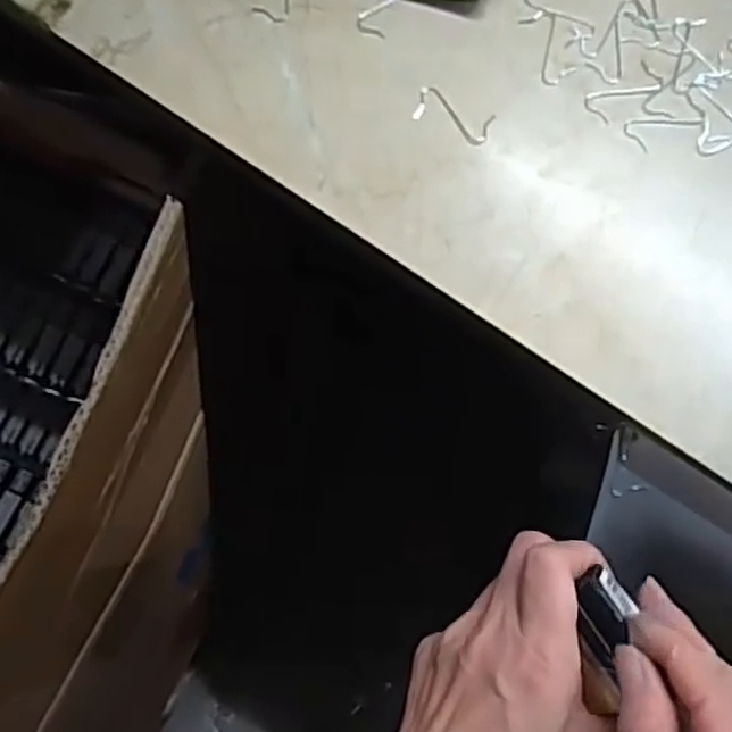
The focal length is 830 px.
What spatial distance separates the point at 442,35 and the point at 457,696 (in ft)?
0.921

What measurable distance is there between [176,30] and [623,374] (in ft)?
0.826

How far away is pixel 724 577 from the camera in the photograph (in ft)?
1.131

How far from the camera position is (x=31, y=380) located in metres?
0.669

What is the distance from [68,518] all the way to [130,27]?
0.229m

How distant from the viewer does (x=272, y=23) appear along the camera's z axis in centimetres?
39.5

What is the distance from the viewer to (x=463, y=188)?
36.2 centimetres

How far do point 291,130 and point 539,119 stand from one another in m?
0.108

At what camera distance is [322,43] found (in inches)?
15.28

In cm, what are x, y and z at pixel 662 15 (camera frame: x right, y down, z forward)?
(13.5, -15.6, 37.0)

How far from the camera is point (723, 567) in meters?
0.344

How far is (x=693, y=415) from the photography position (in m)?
0.322

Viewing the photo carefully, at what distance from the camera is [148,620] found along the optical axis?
62.7 cm

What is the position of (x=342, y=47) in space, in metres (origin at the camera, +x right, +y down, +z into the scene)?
(-0.007, -0.141, 0.387)

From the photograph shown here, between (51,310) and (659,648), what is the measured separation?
55.5 centimetres

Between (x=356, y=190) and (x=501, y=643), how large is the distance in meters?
0.199

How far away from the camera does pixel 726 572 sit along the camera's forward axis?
1.126 feet

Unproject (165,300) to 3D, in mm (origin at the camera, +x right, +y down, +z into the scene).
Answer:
(-97, -31, 440)
